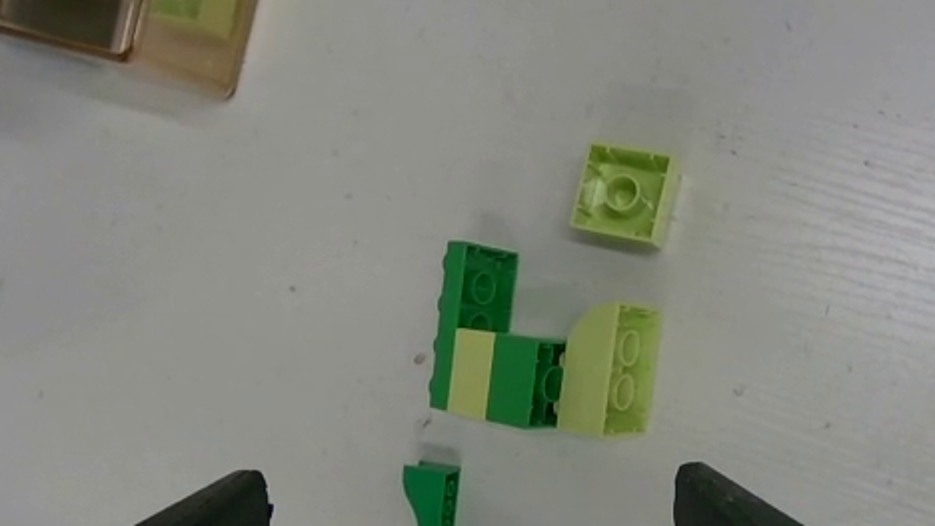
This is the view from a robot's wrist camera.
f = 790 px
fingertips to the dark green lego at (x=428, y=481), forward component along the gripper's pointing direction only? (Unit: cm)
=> About 9.3cm.
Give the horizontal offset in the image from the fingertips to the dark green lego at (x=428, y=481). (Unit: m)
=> 0.022m left, more or less.
